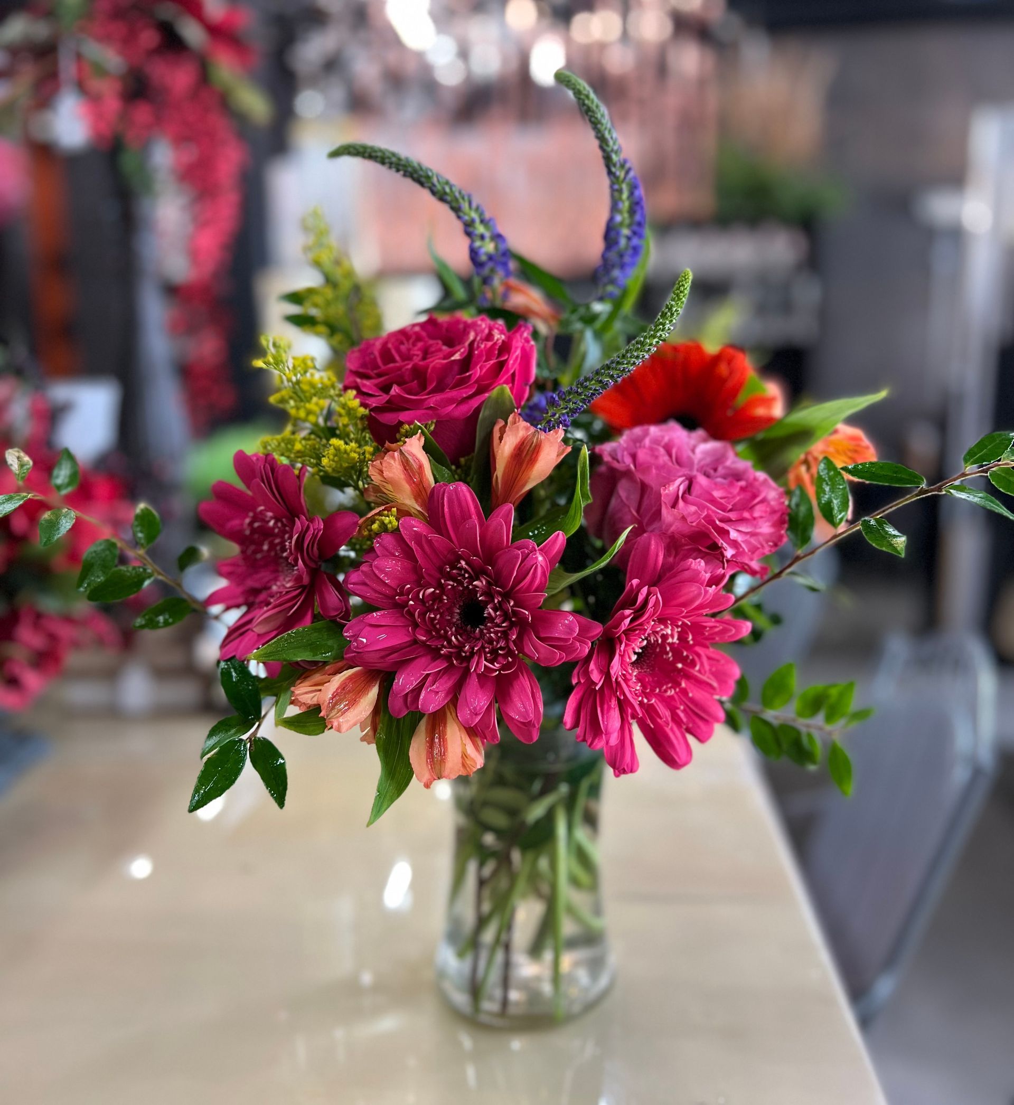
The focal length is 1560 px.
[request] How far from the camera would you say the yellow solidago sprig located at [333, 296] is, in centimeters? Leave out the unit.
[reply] 88.5
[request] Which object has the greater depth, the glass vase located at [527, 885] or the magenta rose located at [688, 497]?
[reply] glass vase
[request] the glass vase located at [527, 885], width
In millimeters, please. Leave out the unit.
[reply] 85
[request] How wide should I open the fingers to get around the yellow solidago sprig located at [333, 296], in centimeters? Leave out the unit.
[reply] 5.0
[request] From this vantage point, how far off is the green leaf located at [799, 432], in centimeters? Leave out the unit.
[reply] 83.2
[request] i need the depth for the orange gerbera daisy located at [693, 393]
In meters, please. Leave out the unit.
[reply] 0.828
